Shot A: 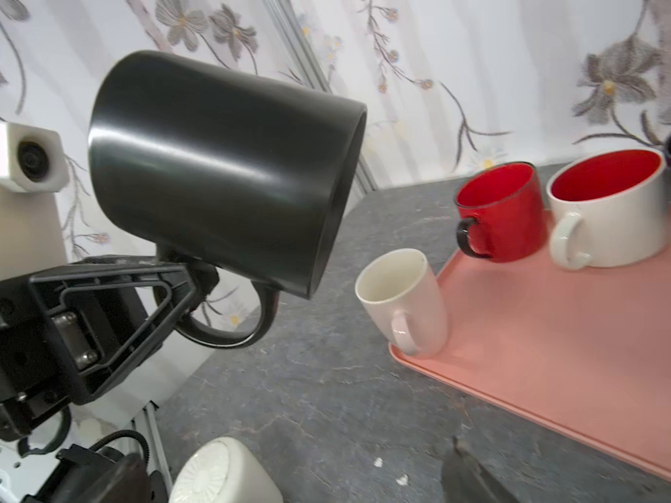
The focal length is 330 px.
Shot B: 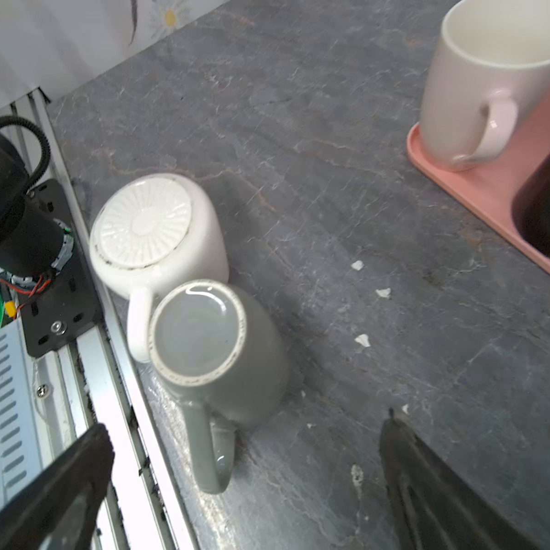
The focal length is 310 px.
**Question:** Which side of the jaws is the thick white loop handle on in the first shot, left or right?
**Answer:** right

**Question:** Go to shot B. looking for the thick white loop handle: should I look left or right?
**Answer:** left

